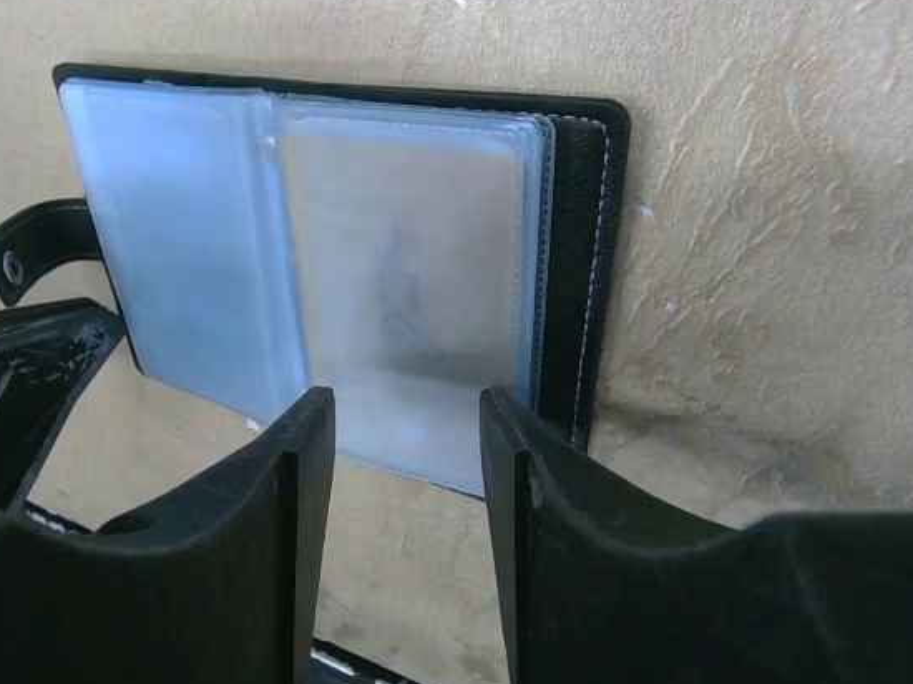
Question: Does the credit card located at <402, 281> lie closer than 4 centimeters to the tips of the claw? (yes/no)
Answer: Yes.

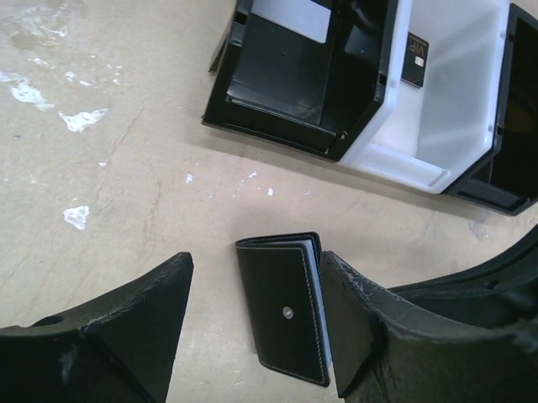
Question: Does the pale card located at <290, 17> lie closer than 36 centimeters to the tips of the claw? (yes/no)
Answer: Yes.

